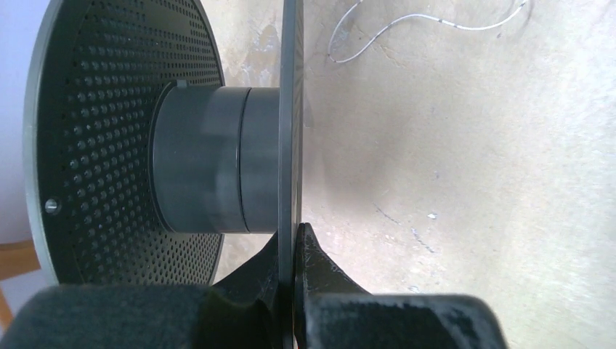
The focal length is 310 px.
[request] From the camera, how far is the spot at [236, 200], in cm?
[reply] 12.7 centimetres
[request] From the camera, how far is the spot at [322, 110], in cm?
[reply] 30.6 centimetres
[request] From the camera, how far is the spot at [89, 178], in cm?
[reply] 9.6 centimetres
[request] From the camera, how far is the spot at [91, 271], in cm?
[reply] 9.7 centimetres
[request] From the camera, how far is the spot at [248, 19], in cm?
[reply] 33.0 centimetres
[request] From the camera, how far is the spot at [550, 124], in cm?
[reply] 23.3 centimetres
